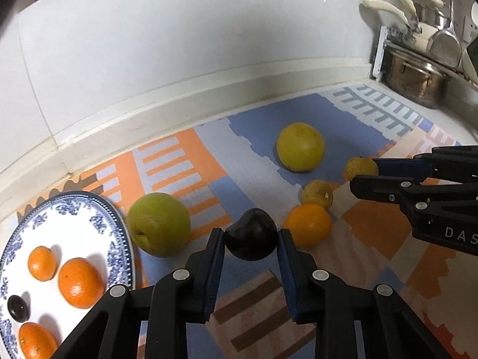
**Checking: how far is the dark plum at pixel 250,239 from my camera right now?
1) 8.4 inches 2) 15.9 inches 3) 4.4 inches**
3

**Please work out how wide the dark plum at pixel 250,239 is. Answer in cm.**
2.9 centimetres

